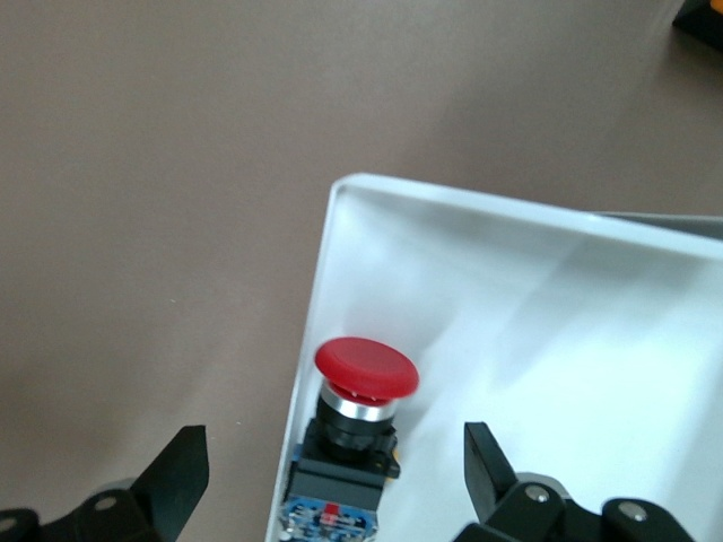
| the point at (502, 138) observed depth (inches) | 11.9 |
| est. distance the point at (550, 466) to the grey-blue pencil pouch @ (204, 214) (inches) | No grey-blue pencil pouch in this image |
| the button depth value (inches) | 6.0 |
